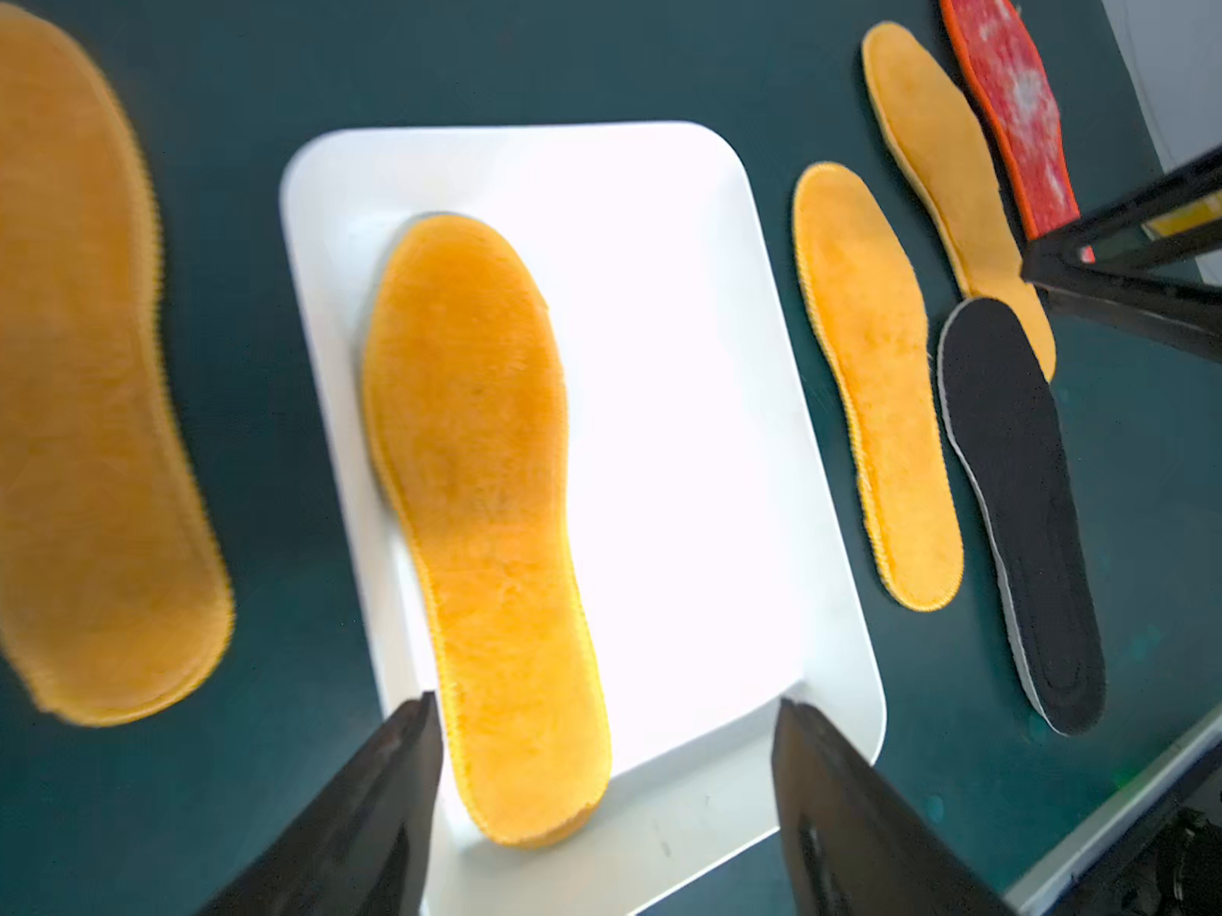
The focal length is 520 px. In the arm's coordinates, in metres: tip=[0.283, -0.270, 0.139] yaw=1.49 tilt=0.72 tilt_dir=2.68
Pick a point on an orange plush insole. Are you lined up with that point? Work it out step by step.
Orange plush insole: at (462, 370)
Where the gripper would land if it went straight down: (521, 637)
Offset right in the image ≈ -0.027 m
Offset up in the image ≈ 0.098 m
Image right, in the arm's axes = (cos(yaw), sin(yaw)) = (cos(1.49), sin(1.49)) = (0.081, 0.997)
Image up, in the arm's axes = (-sin(yaw), cos(yaw)) = (-0.997, 0.081)
Move = offset right · image right + offset up · image up = -0.027 · (0.081, 0.997) + 0.098 · (-0.997, 0.081) = (-0.100, -0.019) m
New position = tip + move = (0.283, -0.270) + (-0.100, -0.019) = (0.183, -0.289) m
Distance to move = √((-0.100)² + (-0.019)²) = 0.102 m
Lined up (within 0.02 m)? 0.102 ≥ 0.02, so no
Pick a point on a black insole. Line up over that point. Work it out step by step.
Black insole: at (1000, 414)
Where the gripper would land if it went straight down: (521, 637)
Offset right in the image ≈ 0.282 m
Offset up in the image ≈ 0.105 m
Image right, in the arm's axes = (cos(yaw), sin(yaw)) = (cos(1.49), sin(1.49)) = (0.081, 0.997)
Image up, in the arm's axes = (-sin(yaw), cos(yaw)) = (-0.997, 0.081)
Move = offset right · image right + offset up · image up = 0.282 · (0.081, 0.997) + 0.105 · (-0.997, 0.081) = (-0.082, 0.290) m
New position = tip + move = (0.283, -0.270) + (-0.082, 0.290) = (0.201, 0.020) m
Distance to move = √((-0.082)² + 0.290²) = 0.301 m
Lined up before moving (within 0.02 m)? 0.301 ≥ 0.02, so no
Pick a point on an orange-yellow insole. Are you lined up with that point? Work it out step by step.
Orange-yellow insole: at (861, 293)
Where the gripper would land if it went straight down: (521, 637)
Offset right in the image ≈ 0.185 m
Offset up in the image ≈ 0.163 m
Image right, in the arm's axes = (cos(yaw), sin(yaw)) = (cos(1.49), sin(1.49)) = (0.081, 0.997)
Image up, in the arm's axes = (-sin(yaw), cos(yaw)) = (-0.997, 0.081)
Move = offset right · image right + offset up · image up = 0.185 · (0.081, 0.997) + 0.163 · (-0.997, 0.081) = (-0.148, 0.198) m
New position = tip + move = (0.283, -0.270) + (-0.148, 0.198) = (0.135, -0.072) m
Distance to move = √((-0.148)² + 0.198²) = 0.247 m
Lined up (within 0.02 m)? 0.247 ≥ 0.02, so no
